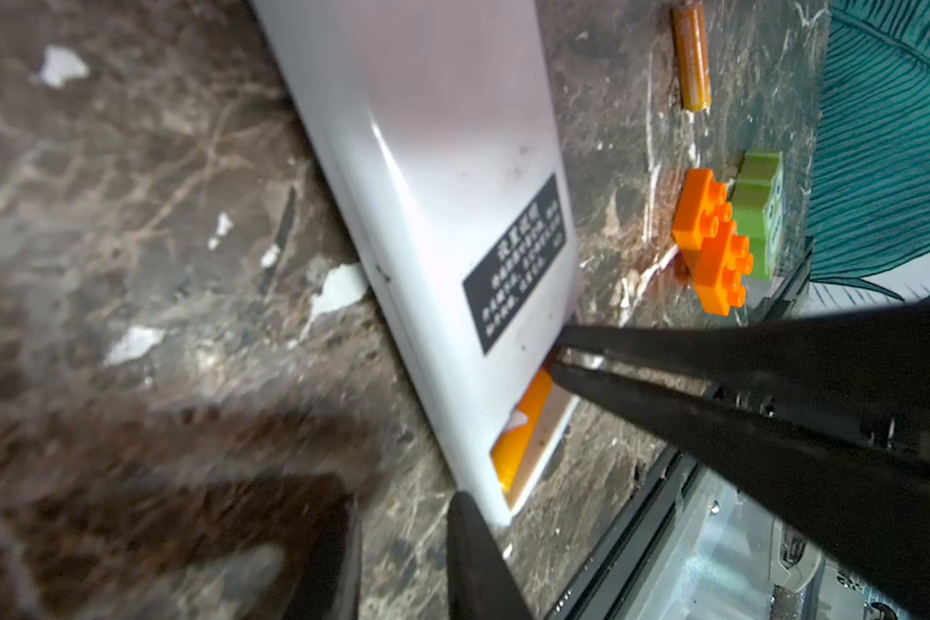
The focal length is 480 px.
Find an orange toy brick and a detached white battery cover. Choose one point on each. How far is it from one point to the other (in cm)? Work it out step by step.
Orange toy brick: pixel (702, 208), depth ≈ 21.7 cm
Detached white battery cover: pixel (444, 115), depth ≈ 7.8 cm
Gap across the image ≈ 13.0 cm
Depth gap = 21.7 - 7.8 = 13.9 cm
Distance = √(gap across the image² + depth gap²) = √(13.0² + 13.9²) = 19.0 cm
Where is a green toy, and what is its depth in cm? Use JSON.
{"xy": [755, 199], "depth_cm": 27.8}
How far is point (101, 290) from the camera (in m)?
0.063
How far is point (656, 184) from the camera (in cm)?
19.9
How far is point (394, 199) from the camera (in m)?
0.074
